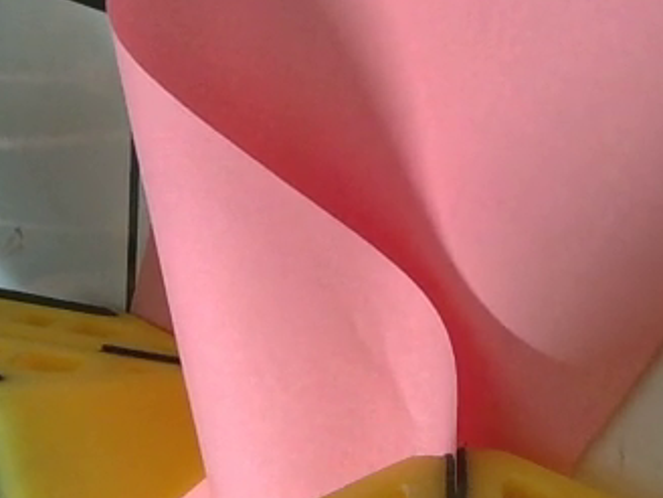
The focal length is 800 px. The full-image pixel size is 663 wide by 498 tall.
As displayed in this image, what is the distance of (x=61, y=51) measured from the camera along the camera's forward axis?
0.600 ft

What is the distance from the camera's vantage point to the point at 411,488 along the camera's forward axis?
0.269ft

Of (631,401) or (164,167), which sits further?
(164,167)

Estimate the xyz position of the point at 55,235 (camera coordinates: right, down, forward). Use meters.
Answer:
(-0.066, -0.003, 0.202)

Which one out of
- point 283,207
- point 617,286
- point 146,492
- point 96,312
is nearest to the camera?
point 617,286

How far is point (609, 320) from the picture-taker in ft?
0.270

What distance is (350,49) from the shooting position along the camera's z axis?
0.101 m

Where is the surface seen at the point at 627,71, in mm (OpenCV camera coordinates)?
(29, -18, 76)

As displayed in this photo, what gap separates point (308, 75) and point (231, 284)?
1.15 inches

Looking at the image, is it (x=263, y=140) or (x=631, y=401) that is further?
(x=263, y=140)

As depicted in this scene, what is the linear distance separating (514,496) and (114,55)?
12.2cm

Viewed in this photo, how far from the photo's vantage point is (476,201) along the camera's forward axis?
90 mm

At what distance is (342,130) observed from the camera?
10.1cm

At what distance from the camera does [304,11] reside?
105 mm

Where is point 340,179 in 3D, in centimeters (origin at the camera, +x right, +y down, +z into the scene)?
(0.1, -0.9, 10.1)

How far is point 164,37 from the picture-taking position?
4.52 inches

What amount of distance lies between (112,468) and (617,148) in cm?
9.2

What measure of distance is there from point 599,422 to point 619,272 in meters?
0.017

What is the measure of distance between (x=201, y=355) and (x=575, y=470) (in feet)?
0.178

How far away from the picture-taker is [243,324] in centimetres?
10.9

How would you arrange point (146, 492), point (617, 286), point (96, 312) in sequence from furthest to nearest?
point (96, 312)
point (146, 492)
point (617, 286)

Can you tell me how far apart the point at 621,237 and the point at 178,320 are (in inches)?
2.64

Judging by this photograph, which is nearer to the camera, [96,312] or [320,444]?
[320,444]
